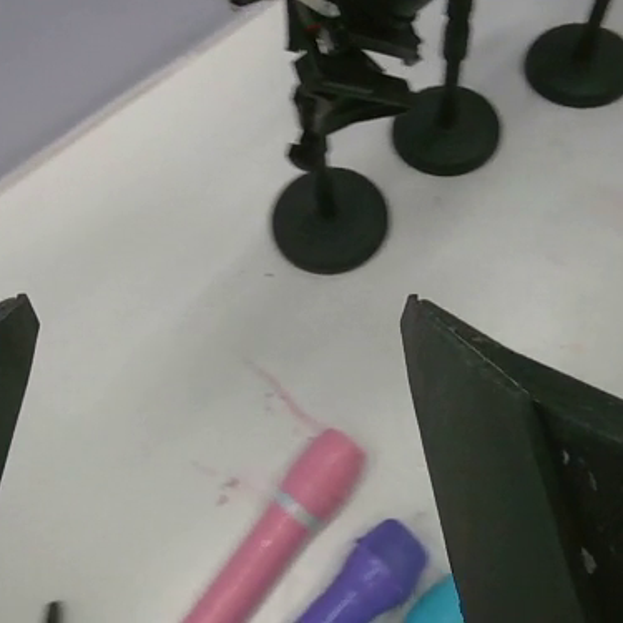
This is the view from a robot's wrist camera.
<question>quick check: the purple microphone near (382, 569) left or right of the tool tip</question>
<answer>Confirmed: right.</answer>
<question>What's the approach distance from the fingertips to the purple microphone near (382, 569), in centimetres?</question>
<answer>2.6cm more.</answer>
